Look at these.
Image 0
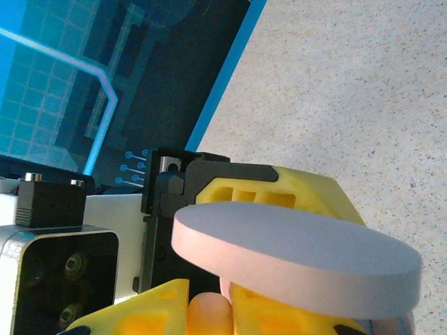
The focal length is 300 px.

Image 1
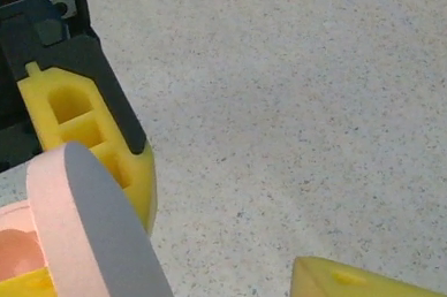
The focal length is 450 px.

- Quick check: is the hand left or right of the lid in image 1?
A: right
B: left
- A: right
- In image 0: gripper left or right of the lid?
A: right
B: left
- B: left
